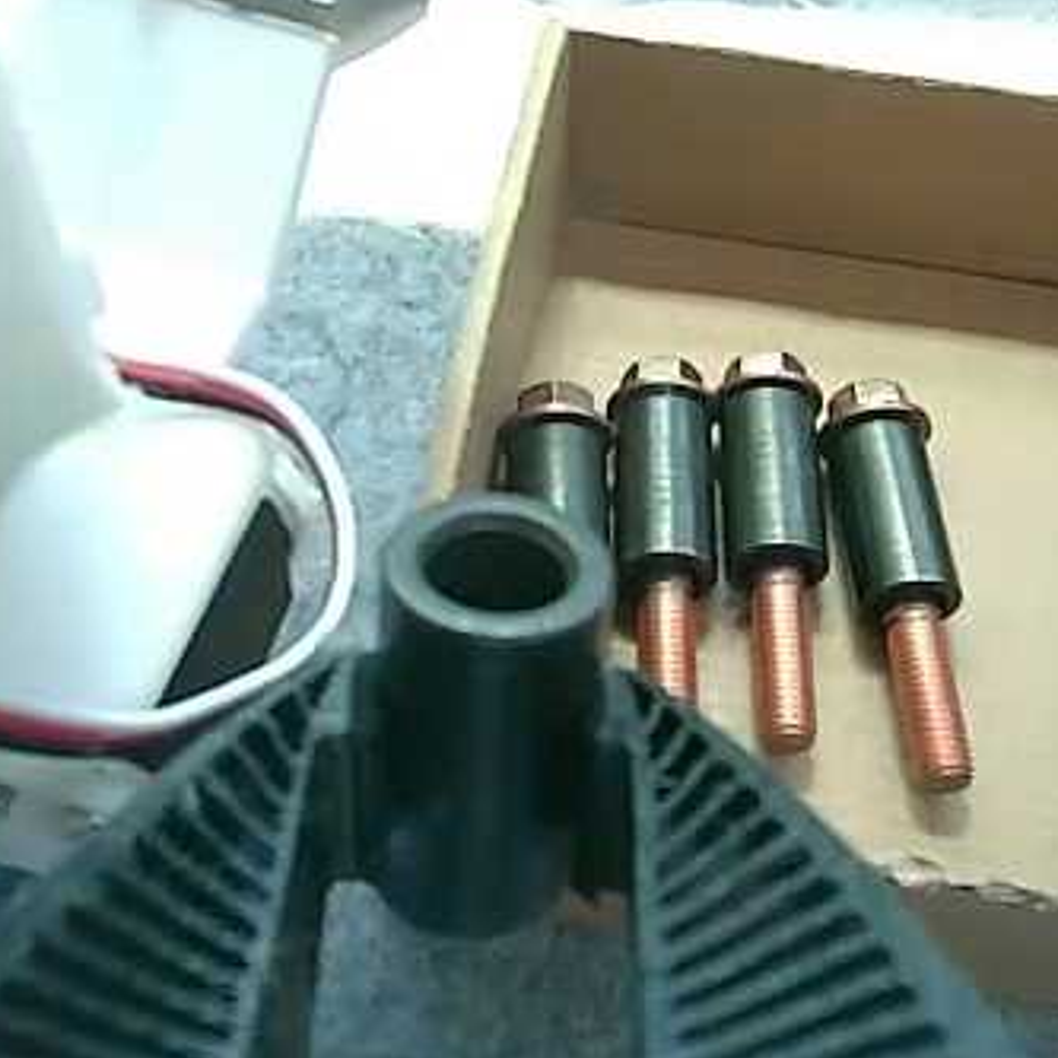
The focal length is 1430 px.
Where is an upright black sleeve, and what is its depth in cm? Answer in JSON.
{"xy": [494, 697], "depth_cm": 10.6}
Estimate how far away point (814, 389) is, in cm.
26.4
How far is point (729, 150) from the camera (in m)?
0.287
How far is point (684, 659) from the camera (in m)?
0.234
